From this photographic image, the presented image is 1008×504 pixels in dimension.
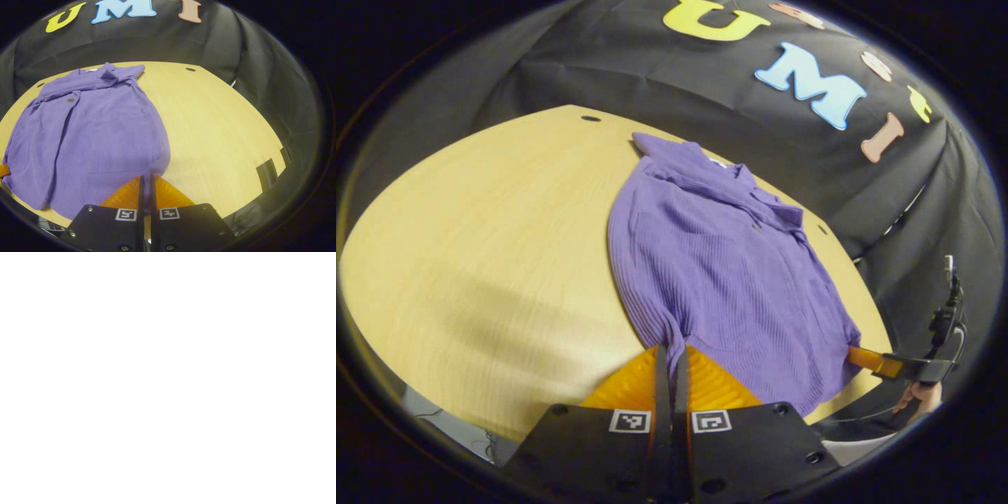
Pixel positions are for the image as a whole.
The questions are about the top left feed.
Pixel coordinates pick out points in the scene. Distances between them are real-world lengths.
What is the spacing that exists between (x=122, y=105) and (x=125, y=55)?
505mm

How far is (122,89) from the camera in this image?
0.29 meters

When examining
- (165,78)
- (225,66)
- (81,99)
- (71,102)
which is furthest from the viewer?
(225,66)

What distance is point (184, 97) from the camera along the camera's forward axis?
1.044ft

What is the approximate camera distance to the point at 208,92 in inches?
14.64

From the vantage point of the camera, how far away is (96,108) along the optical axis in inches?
8.59

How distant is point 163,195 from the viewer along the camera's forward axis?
9.4cm

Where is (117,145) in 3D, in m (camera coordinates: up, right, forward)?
(-0.035, -0.077, 0.164)

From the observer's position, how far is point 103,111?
0.21 meters

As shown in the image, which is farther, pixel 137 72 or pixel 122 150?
pixel 137 72

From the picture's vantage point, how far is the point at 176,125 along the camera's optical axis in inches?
9.13

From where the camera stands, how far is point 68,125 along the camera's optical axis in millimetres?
162

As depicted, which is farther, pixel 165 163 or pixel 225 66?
pixel 225 66

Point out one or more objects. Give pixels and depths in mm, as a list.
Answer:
- garment [91, 130]: 171 mm
- wooden table [221, 119]: 273 mm
- small button [71, 100]: 213 mm

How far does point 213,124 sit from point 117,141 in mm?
208

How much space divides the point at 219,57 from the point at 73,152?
0.87 m

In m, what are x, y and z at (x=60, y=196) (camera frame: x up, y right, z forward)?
(-0.110, -0.138, 0.075)

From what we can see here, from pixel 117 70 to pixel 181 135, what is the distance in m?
0.41
